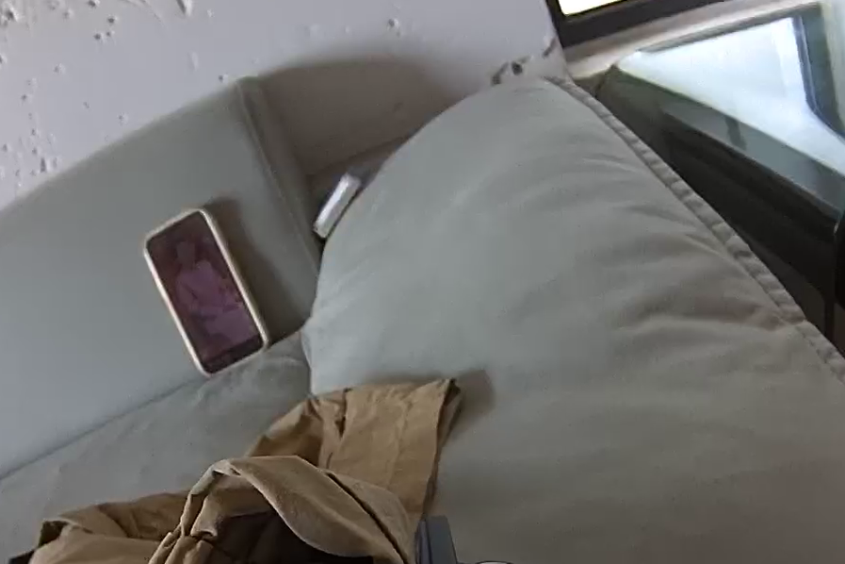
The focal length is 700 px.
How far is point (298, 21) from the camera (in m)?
0.724
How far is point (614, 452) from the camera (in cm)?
31.8
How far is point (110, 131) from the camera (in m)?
0.755
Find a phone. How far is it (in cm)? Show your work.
Location: (204, 291)
Endpoints: (170, 219), (237, 360)
Size in pixels = sqrt((237 - 170)^2 + (360 - 219)^2) = 156 px
Real size ≈ 16.2 cm
Distance = focal length * real size / size in pixels = 700 * 16.2 / 156 = 72.7 cm
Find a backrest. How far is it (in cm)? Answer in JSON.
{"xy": [37, 330], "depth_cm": 71.6}
